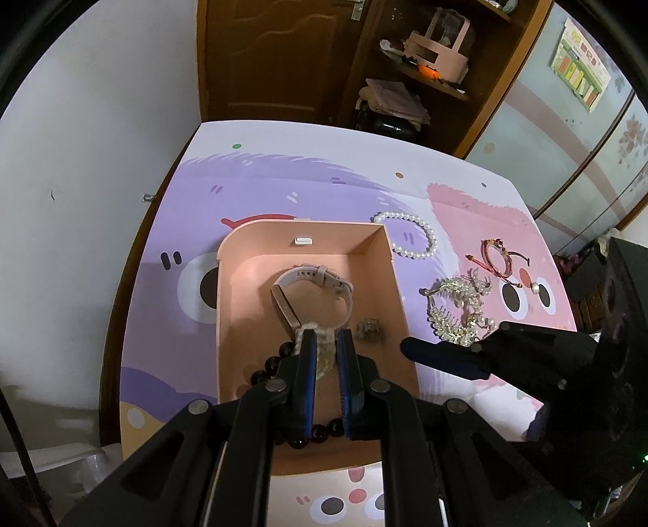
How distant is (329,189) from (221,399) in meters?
0.244

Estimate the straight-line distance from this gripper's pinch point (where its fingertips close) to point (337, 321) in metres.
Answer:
0.076

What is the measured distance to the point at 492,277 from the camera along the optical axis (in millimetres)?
275

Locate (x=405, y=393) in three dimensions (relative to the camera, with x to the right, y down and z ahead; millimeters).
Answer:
(28, 40, 74)

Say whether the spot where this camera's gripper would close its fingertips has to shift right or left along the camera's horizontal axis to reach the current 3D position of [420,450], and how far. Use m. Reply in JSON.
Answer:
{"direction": "right", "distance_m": 0.026}

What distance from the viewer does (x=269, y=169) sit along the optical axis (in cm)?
28.1

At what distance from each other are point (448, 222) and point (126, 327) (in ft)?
1.272

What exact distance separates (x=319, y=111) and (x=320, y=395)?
5.057ft

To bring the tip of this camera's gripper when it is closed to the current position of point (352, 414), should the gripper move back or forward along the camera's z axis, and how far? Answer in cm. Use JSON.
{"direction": "back", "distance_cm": 6.0}

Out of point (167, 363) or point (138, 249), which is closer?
point (167, 363)

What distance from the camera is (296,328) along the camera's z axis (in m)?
0.169

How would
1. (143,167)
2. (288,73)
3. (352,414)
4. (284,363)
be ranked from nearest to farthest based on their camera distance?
(352,414), (284,363), (143,167), (288,73)

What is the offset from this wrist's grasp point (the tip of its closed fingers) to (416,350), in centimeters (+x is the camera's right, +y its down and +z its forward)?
(5.7, 1.1, 0.8)

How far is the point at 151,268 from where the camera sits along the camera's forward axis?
19.5 centimetres

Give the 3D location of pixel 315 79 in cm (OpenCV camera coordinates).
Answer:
(-3.8, -108.9, 107.9)

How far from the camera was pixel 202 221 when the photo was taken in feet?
0.752

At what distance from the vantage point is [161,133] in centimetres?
82.3

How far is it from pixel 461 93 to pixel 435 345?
37.97 inches

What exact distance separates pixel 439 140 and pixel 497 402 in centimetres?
105.4

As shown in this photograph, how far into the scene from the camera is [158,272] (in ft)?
0.641

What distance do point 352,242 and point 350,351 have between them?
135 mm

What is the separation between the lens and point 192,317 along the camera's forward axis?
18.5 cm

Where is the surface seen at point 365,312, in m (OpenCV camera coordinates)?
(0.037, 0.032, 0.211)

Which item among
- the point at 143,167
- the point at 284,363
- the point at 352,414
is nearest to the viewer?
the point at 352,414

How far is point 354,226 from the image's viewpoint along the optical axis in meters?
0.200

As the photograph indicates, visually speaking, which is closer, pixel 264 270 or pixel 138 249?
pixel 264 270
